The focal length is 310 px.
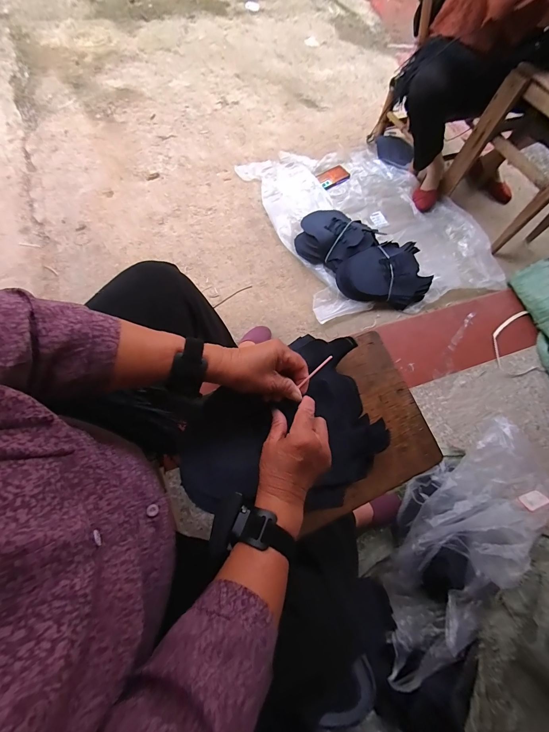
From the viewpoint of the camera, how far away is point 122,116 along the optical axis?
4.200 ft

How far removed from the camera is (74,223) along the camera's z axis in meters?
1.064

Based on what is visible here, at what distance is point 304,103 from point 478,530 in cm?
172.3

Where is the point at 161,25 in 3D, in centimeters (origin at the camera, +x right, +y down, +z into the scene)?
(-54.3, -164.1, 147.7)

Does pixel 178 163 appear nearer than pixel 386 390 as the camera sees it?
No

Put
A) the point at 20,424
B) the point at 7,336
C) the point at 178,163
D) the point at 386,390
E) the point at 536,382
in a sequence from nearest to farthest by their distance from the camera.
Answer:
the point at 20,424, the point at 7,336, the point at 386,390, the point at 536,382, the point at 178,163

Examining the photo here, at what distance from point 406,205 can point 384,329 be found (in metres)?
0.602

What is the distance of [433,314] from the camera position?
1.022m

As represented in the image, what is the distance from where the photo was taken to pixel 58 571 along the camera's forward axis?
18.9cm

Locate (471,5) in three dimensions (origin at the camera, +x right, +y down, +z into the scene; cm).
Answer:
(59.5, -109.0, 92.6)

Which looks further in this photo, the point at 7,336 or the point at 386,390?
the point at 386,390

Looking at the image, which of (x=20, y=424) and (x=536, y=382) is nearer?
(x=20, y=424)

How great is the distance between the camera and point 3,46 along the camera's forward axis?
1.362 meters

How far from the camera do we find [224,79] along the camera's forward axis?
1380mm

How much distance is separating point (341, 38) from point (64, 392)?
2.175 metres

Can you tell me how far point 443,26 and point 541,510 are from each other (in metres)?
1.459

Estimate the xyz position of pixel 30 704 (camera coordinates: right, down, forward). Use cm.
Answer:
(-11.4, 15.9, 14.4)

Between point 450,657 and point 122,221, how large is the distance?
5.004 ft

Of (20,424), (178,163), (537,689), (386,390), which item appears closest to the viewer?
(20,424)

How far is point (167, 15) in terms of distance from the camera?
1528mm

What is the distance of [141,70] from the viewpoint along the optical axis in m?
1.347

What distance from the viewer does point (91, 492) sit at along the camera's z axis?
26.8 centimetres

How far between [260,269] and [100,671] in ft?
3.317
